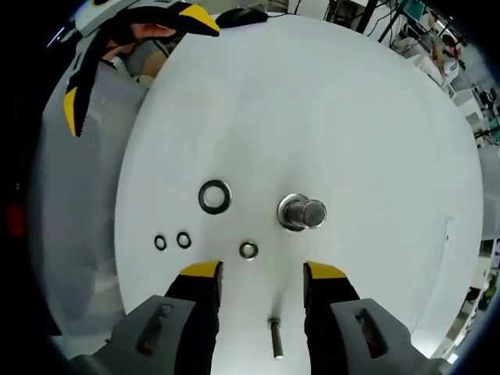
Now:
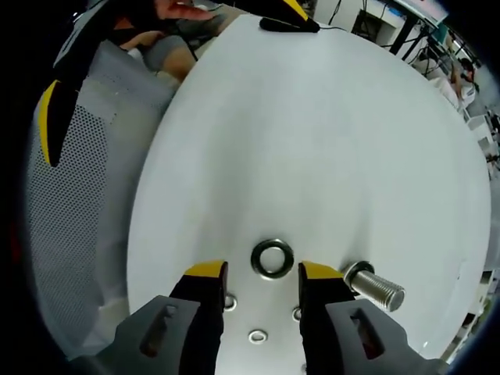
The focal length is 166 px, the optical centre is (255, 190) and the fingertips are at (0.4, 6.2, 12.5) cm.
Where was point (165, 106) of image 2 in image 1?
[142, 101]
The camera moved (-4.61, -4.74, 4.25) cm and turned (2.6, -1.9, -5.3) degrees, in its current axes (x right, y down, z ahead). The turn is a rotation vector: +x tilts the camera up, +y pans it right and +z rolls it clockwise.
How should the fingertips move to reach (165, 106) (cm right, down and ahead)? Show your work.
Same point in image 1: (142, 101)
Lens distortion: too large to triangulate
Estimated depth ≈ 16.3 cm
Right of the camera ≈ -11.1 cm
Down from the camera ≈ -10.3 cm
From the fingertips = (right, down, depth) − fingertips = (-11.1, -10.3, 16.3) − (0.4, 6.2, 12.5) = (-11.5, -16.5, 3.8) cm
If I closed now, would that point be between the fingertips? no
